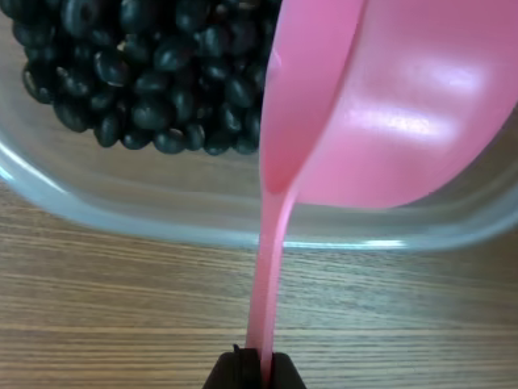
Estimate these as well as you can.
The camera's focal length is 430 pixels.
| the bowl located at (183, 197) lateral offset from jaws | left by 3.1 centimetres |
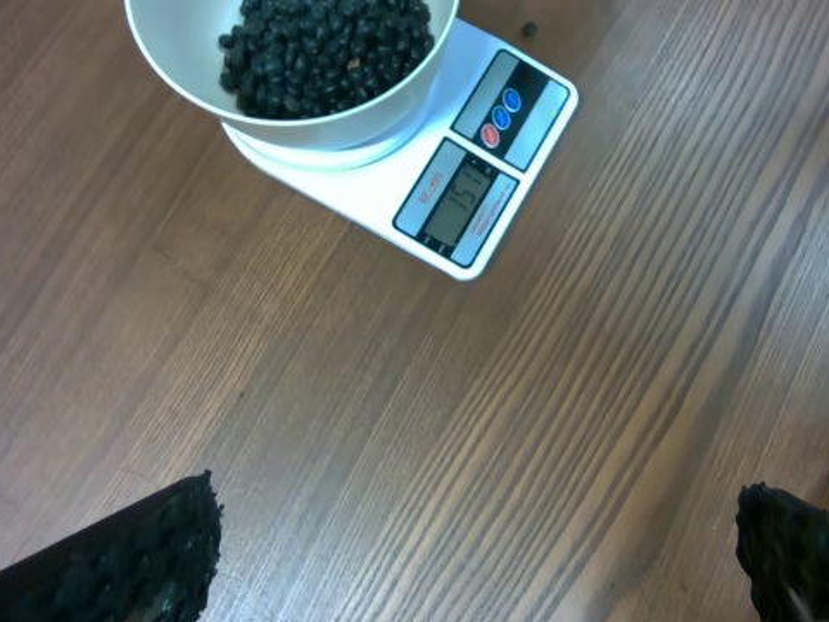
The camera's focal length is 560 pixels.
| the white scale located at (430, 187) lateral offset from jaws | left by 3.8 centimetres |
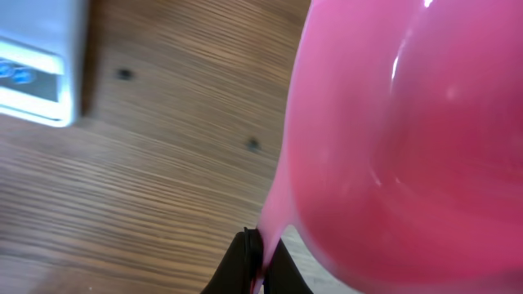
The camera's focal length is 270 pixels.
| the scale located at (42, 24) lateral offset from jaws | left by 15.1 centimetres |
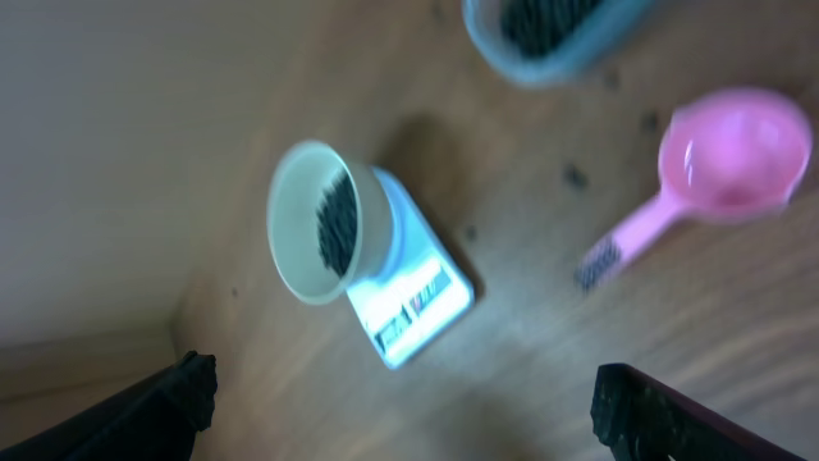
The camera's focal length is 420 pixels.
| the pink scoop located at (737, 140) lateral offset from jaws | right by 20.6 centimetres |
